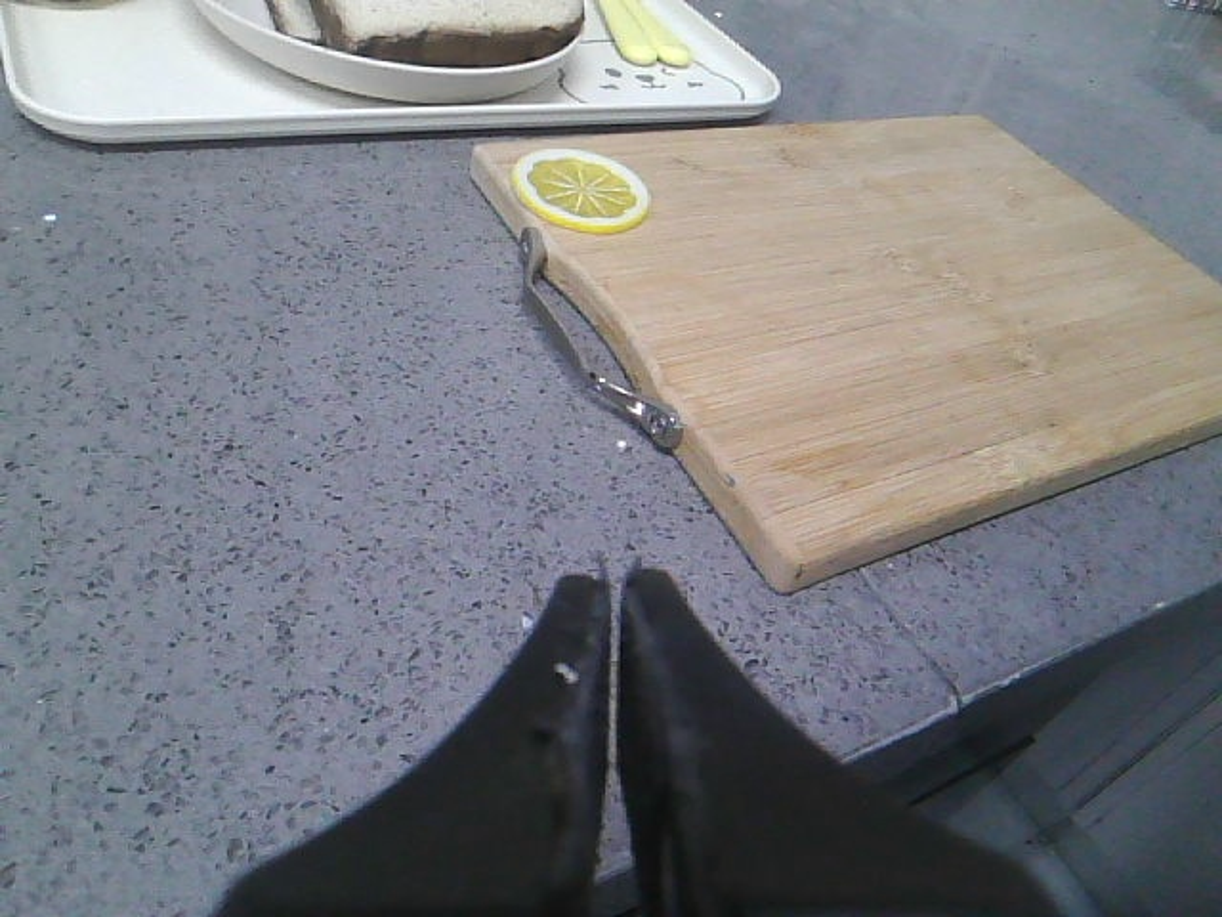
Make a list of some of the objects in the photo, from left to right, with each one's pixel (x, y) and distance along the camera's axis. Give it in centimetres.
1. white tray: [100, 71], 40.4 cm
2. white plate: [273, 41], 40.4 cm
3. lemon slice: [577, 190], 38.6 cm
4. metal handle: [661, 423], 30.6 cm
5. yellow-green utensil: [669, 48], 55.5 cm
6. wooden cutting board: [869, 341], 36.0 cm

